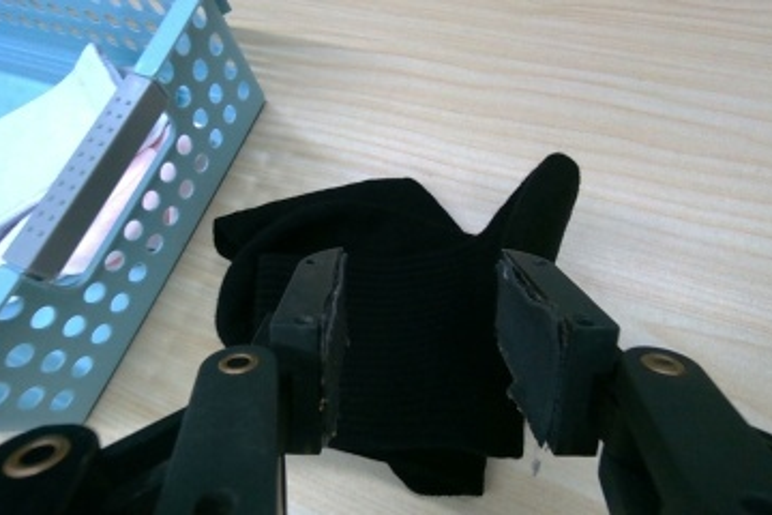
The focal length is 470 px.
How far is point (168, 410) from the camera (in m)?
0.206
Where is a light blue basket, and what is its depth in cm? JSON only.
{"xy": [26, 350], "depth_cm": 16.9}
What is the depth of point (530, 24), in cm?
24.9
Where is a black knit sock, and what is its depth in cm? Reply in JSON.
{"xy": [429, 417], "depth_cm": 16.2}
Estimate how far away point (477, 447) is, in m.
0.157
